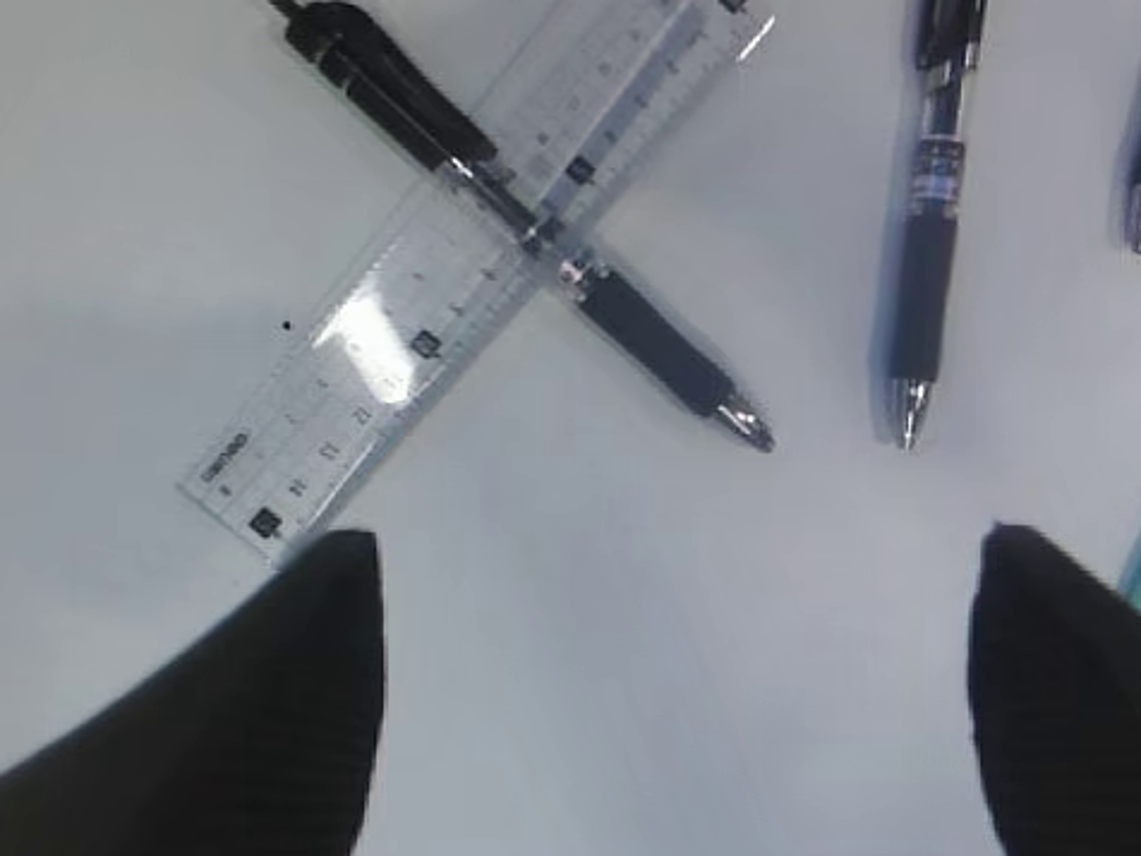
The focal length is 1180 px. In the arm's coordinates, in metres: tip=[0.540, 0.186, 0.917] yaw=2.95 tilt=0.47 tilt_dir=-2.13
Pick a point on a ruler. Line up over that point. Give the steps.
Ruler: at (406, 329)
Going straight down, the gripper lands at: (554, 489)
Gap right in the picture ≈ -0.033 m
Gap up in the picture ≈ 0.034 m
Picture right, in the arm's axes = (cos(yaw), sin(yaw)) = (cos(2.95), sin(2.95)) = (-0.982, 0.190)
Picture up, in the arm's axes = (-sin(yaw), cos(yaw)) = (-0.190, -0.982)
Move = gap right * picture right + gap up * picture up = -0.033 * (-0.982, 0.190) + 0.034 * (-0.190, -0.982) = (0.026, -0.040) m
Goal = tip + move = (0.540, 0.186) + (0.026, -0.040) = (0.566, 0.146) m
Length of the move = sqrt(0.026^2 + (-0.040)^2) = 0.048 m
Lined up already (within 0.02 m)? 0.048 >= 0.02, so no
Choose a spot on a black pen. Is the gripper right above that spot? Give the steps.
Black pen: at (516, 207)
Going straight down, the gripper lands at: (554, 489)
Gap right in the picture ≈ -0.010 m
Gap up in the picture ≈ 0.062 m
Picture right, in the arm's axes = (cos(yaw), sin(yaw)) = (cos(2.95), sin(2.95)) = (-0.982, 0.190)
Picture up, in the arm's axes = (-sin(yaw), cos(yaw)) = (-0.190, -0.982)
Move = gap right * picture right + gap up * picture up = -0.010 * (-0.982, 0.190) + 0.062 * (-0.190, -0.982) = (-0.002, -0.063) m
Goal = tip + move = (0.540, 0.186) + (-0.002, -0.063) = (0.538, 0.123) m
Length of the move = sqrt((-0.002)^2 + (-0.063)^2) = 0.063 m
Lined up (within 0.02 m)? 0.063 >= 0.02, so no
